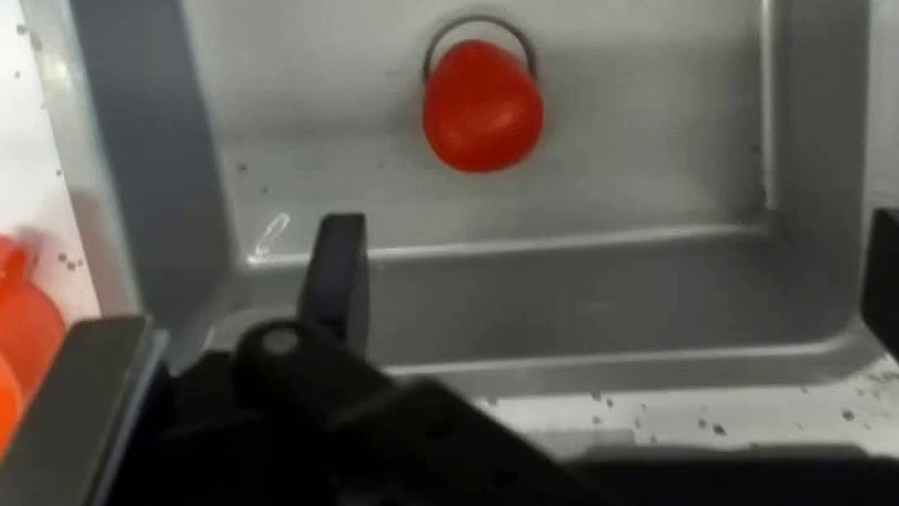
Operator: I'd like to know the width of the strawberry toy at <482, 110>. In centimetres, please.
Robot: 4.0 centimetres
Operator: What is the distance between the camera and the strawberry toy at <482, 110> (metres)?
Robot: 0.302 metres
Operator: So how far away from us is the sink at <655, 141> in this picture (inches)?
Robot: 13.5 inches
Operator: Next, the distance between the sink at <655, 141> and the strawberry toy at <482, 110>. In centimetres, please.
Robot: 7.8 centimetres
